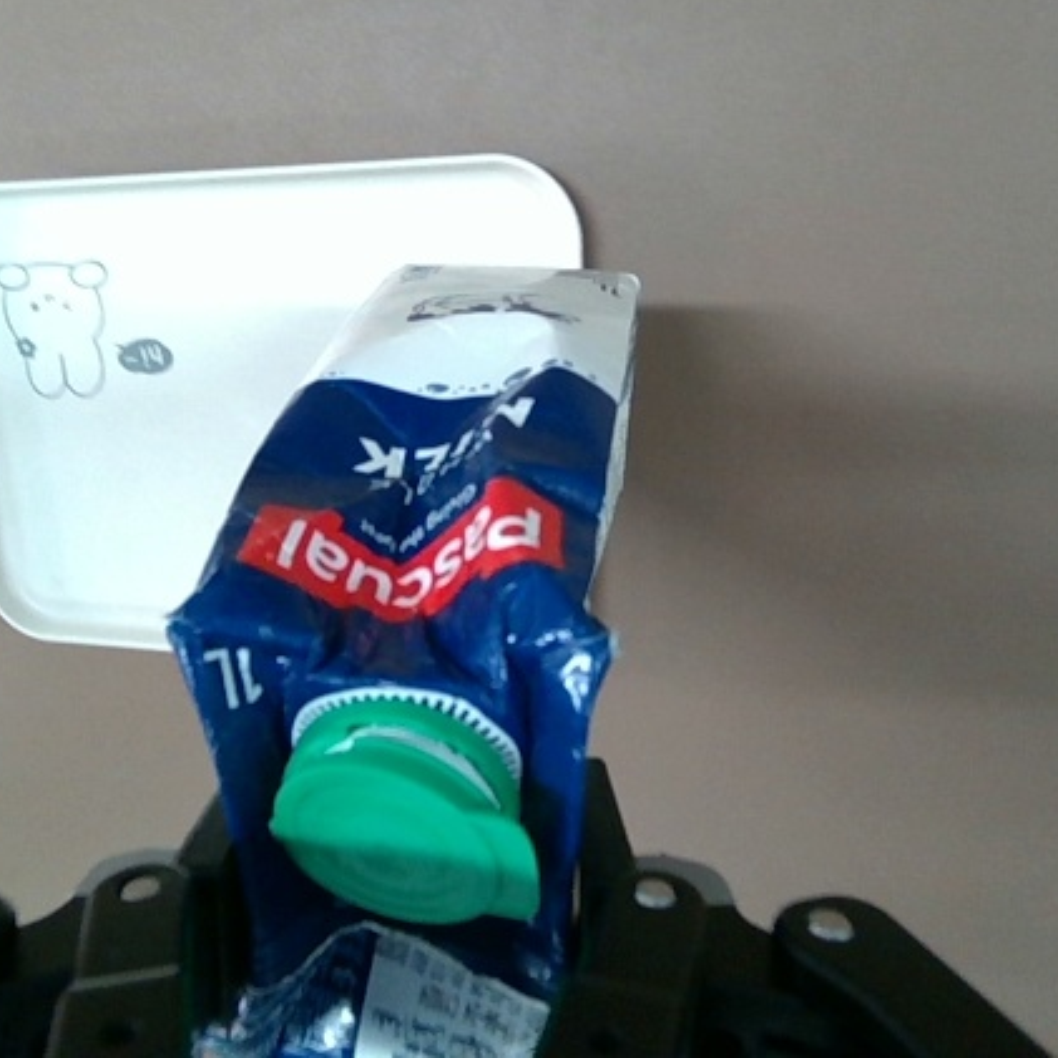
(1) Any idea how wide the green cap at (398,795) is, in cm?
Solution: 3.0
